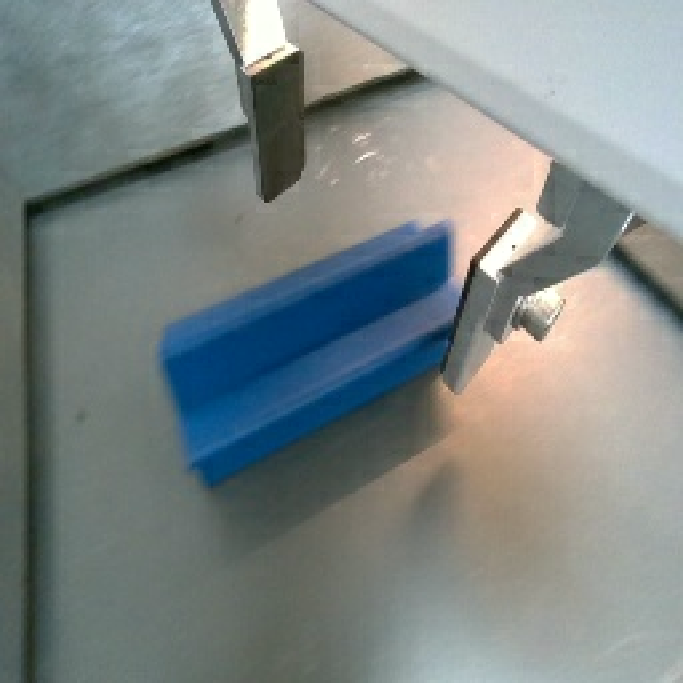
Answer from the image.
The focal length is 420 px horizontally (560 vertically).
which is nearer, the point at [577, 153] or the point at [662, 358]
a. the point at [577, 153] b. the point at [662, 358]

a

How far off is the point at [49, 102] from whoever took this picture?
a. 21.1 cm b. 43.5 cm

a

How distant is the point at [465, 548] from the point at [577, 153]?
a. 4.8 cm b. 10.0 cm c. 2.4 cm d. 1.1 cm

b

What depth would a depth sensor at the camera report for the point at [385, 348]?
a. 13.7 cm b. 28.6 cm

a

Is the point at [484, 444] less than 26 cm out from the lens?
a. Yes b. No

a

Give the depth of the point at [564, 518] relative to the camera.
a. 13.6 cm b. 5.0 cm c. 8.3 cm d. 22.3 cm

a

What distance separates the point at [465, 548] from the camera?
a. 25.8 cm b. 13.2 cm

b

